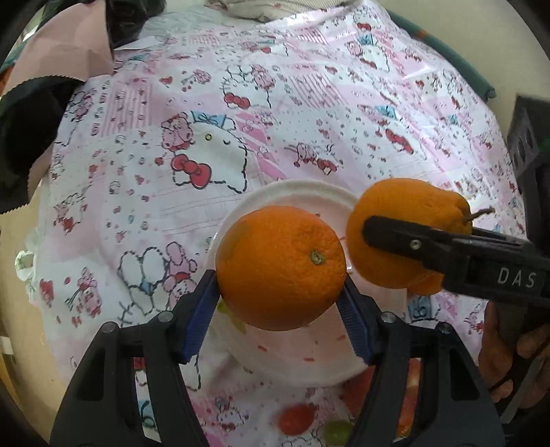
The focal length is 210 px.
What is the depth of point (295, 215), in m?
0.098
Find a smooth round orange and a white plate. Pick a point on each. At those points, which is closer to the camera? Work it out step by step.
Smooth round orange: at (279, 260), depth ≈ 8.3 cm
White plate: at (316, 354), depth ≈ 16.5 cm
Comparison: 8.3 < 16.5
Answer: smooth round orange
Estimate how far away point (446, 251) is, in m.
0.063
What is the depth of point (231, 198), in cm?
21.7
